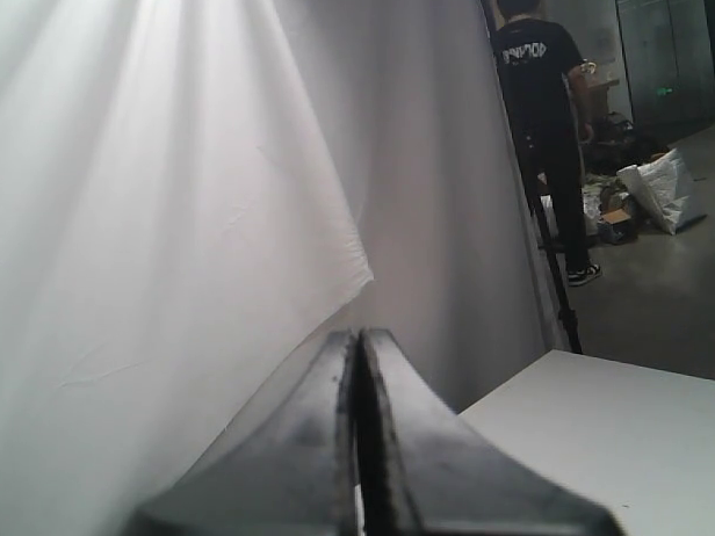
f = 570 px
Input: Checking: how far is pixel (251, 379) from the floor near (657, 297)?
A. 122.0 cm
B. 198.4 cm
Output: B. 198.4 cm
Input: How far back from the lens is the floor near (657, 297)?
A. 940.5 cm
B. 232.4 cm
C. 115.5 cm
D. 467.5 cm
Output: B. 232.4 cm
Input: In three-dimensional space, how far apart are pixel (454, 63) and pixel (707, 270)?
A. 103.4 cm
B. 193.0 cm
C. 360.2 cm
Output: B. 193.0 cm
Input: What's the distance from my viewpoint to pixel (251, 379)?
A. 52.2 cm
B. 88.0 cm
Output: B. 88.0 cm
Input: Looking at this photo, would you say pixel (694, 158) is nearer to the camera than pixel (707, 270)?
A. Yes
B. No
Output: B. No
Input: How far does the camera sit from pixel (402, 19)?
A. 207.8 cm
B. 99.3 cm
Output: B. 99.3 cm
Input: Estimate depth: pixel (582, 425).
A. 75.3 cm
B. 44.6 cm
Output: A. 75.3 cm
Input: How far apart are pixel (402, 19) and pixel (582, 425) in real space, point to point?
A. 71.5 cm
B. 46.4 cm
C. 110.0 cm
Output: A. 71.5 cm
